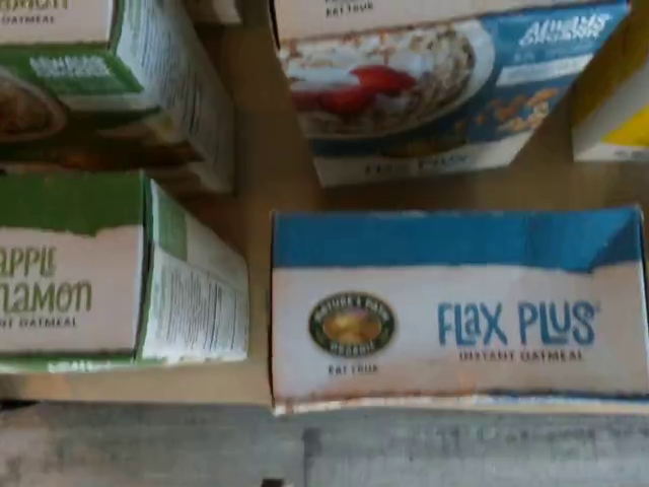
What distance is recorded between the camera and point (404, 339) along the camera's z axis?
0.664 ft

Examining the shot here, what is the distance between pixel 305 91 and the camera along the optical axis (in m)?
0.246

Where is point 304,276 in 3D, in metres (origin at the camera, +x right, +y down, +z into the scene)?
(-0.010, 0.007, 0.205)

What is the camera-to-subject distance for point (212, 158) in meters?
0.355

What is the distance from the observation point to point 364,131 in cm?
29.7

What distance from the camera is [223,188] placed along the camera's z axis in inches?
15.66

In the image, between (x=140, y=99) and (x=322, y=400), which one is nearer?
(x=322, y=400)

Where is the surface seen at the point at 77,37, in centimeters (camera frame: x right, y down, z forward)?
(-9.0, -7.6, 21.6)

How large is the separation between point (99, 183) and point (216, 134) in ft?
0.533

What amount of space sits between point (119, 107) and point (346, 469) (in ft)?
1.045

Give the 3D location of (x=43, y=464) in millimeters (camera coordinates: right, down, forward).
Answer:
(-225, 163, 478)

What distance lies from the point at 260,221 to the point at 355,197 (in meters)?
0.066

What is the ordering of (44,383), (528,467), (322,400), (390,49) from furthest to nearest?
(528,467) > (44,383) > (390,49) > (322,400)

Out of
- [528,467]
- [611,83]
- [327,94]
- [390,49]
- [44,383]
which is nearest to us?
[390,49]

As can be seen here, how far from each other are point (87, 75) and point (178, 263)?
0.079 metres

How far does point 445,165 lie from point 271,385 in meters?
0.220

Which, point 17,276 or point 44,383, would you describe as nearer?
point 17,276

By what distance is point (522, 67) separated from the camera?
246mm

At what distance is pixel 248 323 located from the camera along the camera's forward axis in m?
0.397

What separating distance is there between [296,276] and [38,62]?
0.405 ft

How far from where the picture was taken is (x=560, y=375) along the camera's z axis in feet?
0.647

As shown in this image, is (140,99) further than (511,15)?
Yes

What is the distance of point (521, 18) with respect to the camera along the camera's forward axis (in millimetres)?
209
